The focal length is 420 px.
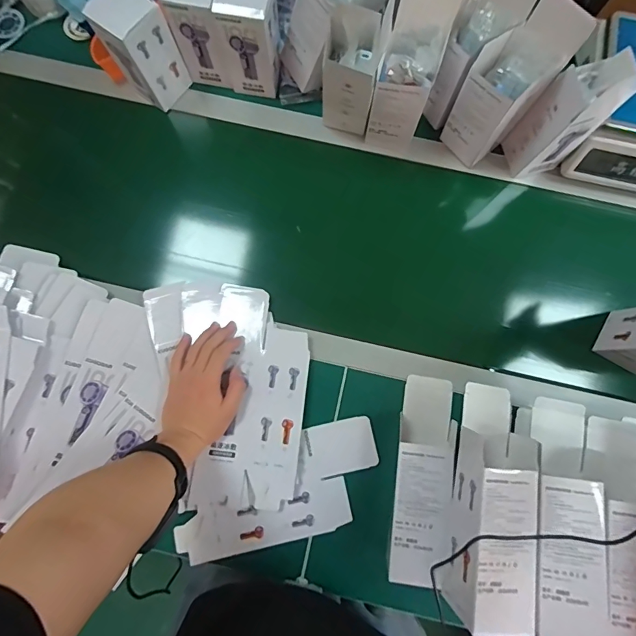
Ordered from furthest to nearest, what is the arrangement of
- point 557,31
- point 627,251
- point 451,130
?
1. point 627,251
2. point 451,130
3. point 557,31

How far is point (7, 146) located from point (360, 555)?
920 mm

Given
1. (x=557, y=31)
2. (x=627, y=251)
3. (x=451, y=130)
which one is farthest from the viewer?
(x=627, y=251)

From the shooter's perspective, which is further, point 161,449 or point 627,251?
point 627,251

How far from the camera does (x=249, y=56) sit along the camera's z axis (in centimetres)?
58.8

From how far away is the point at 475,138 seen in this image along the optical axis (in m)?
0.598

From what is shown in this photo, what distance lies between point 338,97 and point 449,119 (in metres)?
0.178

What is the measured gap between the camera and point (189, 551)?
0.601m

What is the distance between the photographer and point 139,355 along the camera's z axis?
2.018 ft

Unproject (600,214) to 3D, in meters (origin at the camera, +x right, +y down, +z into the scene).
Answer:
(0.751, -0.280, 1.078)

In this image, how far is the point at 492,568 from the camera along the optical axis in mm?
457

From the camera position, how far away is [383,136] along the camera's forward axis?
63.2 cm

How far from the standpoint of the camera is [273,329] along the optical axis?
0.624 m

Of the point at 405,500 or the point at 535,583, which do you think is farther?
the point at 405,500

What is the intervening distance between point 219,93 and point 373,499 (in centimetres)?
68.7

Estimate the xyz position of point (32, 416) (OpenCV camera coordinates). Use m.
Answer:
(-0.379, 0.126, 0.575)

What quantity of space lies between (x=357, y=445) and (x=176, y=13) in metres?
0.649

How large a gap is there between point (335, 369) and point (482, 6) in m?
0.529

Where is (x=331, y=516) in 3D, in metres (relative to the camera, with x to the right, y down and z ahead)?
(0.020, 0.272, 0.609)

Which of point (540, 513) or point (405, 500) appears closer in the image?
point (540, 513)

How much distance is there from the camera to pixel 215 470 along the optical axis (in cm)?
59.7

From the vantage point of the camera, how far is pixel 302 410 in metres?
0.605

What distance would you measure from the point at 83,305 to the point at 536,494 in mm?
626
